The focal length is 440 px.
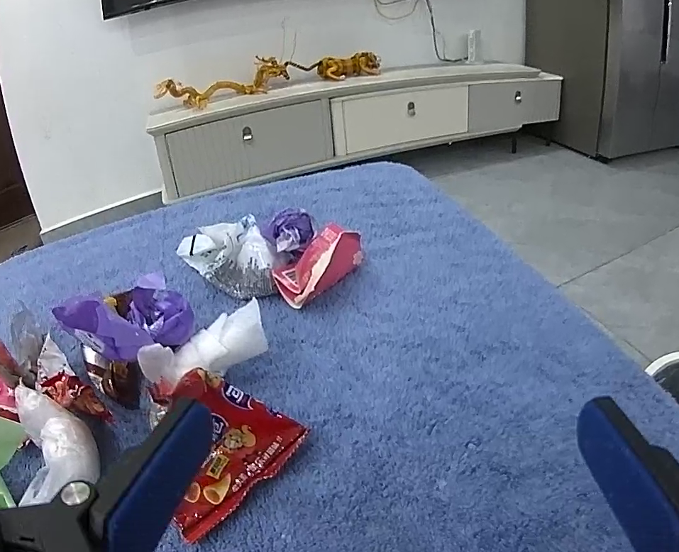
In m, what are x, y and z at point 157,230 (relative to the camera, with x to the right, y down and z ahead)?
(-0.202, -0.049, 0.451)

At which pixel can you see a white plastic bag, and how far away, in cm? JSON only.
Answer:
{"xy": [59, 447], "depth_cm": 19.0}

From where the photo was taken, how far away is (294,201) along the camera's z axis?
470mm

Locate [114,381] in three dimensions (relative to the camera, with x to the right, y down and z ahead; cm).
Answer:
(-14.6, 6.7, 24.8)

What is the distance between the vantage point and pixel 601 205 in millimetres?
1419

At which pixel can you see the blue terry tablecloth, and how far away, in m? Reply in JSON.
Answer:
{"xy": [403, 433], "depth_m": 0.219}

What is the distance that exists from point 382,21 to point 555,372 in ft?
5.98

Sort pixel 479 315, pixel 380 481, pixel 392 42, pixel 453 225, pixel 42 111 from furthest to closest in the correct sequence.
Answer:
1. pixel 392 42
2. pixel 42 111
3. pixel 453 225
4. pixel 479 315
5. pixel 380 481

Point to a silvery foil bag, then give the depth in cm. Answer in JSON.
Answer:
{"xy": [240, 266], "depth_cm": 33.4}

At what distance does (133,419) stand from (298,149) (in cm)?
138.5

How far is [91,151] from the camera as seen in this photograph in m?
1.47

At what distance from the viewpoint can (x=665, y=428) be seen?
0.18 metres

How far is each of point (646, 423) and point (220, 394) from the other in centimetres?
22.8

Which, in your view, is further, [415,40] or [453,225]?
[415,40]

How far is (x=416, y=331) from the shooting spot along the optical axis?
0.28 meters

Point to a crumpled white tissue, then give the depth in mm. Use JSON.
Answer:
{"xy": [222, 344], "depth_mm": 253}

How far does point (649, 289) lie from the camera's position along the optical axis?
3.227 feet

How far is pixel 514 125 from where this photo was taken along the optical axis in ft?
5.98

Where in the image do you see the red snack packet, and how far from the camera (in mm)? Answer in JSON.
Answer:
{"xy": [233, 461], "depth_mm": 201}

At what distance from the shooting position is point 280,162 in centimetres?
151.4

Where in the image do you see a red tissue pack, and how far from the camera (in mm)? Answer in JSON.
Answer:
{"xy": [321, 269], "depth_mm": 311}

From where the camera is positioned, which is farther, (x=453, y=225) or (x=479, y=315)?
(x=453, y=225)

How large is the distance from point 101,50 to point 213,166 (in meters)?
0.67
